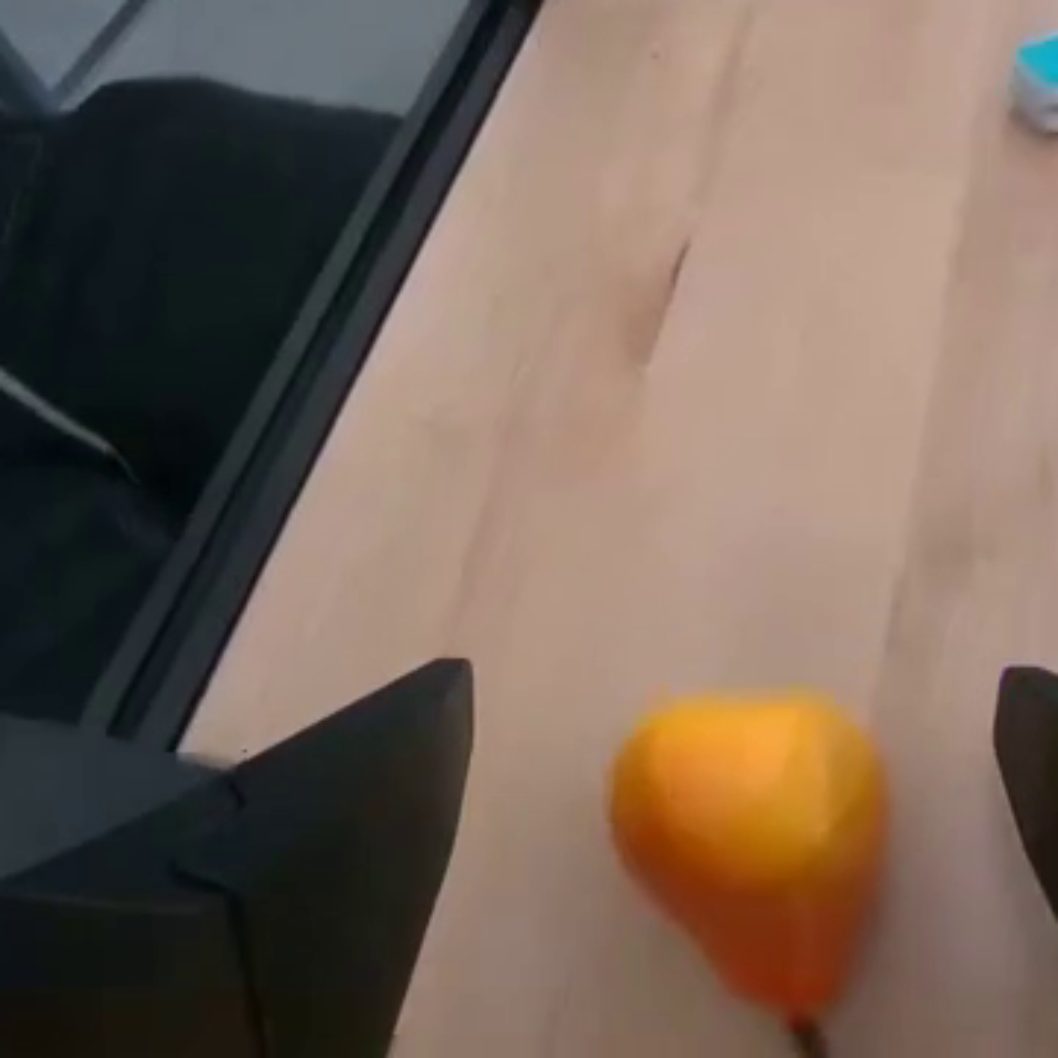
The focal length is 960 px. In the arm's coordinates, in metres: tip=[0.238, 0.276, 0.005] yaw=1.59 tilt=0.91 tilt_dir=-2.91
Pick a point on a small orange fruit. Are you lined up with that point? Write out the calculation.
Small orange fruit: pixel (750, 824)
Where the gripper would land if lowered straight down: (752, 698)
Offset right in the image ~ -0.001 m
Offset up in the image ~ -0.015 m
Image right, in the arm's axes = (cos(yaw), sin(yaw)) = (cos(1.59), sin(1.59)) = (-0.019, 1.000)
Image up, in the arm's axes = (-sin(yaw), cos(yaw)) = (-1.000, -0.019)
Move = offset right * image right + offset up * image up = -0.001 * (-0.019, 1.000) + (-0.015) * (-1.000, -0.019) = (0.015, -0.001) m
Target = tip + move = (0.238, 0.276) + (0.015, -0.001) = (0.253, 0.275) m
Distance to move = sqrt(0.015**2 + (-0.001)**2) = 0.015 m
Lined up (within 0.02 m)? 0.015 < 0.02, so yes
